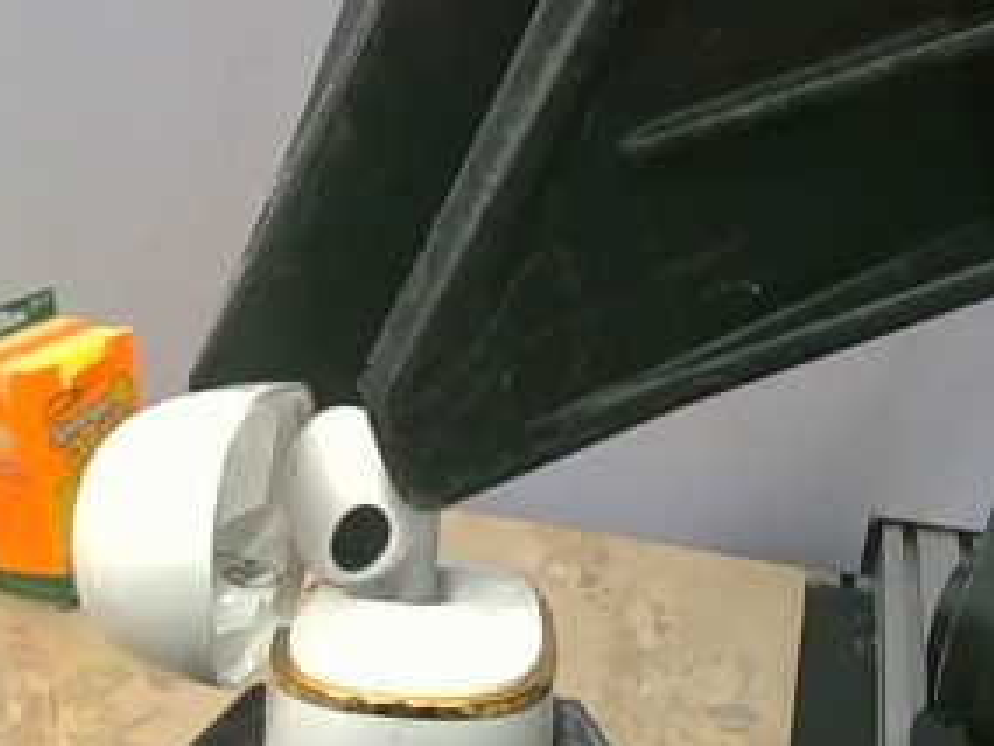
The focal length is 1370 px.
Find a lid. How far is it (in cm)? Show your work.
Position in the image: (183, 558)
Edges: (180, 675), (198, 392)
Apparent size = √((198 - 180)² + (675 - 392)²) = 284 px
Actual size ≈ 2.6 cm
Distance = focal length · actual size / apparent size = 1370 · 2.6 / 284 = 12.5 cm
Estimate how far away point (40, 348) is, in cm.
62.2
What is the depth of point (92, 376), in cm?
62.7
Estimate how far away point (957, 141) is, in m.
0.138
